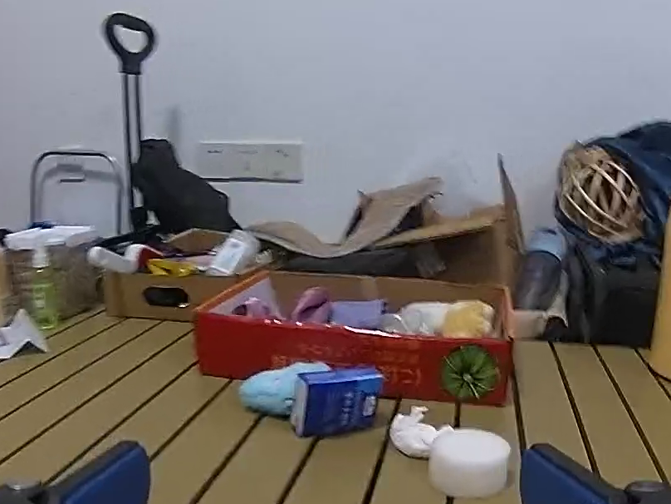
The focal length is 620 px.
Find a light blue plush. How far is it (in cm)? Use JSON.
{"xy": [268, 392], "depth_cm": 54.6}
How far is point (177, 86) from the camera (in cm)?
138.4
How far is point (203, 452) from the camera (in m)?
0.486
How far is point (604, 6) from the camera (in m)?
1.143
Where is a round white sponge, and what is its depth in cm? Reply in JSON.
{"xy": [467, 464], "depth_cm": 42.2}
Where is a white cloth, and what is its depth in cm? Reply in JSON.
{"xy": [411, 433], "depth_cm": 48.7}
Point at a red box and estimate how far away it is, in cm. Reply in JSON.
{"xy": [236, 348], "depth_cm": 62.9}
